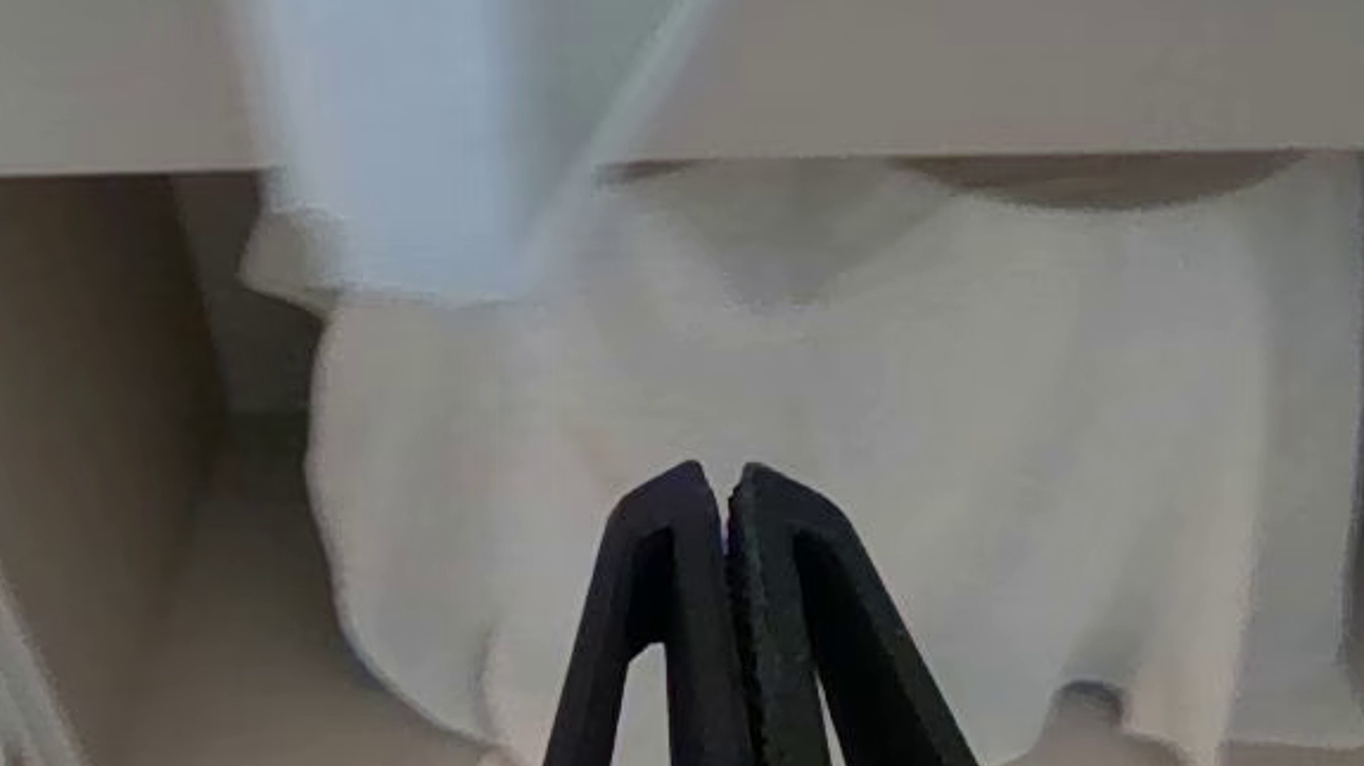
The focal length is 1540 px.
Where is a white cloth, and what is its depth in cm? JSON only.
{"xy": [1059, 385], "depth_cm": 71.2}
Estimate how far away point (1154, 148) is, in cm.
54.2
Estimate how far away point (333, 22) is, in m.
0.24
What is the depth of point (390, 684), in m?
0.84
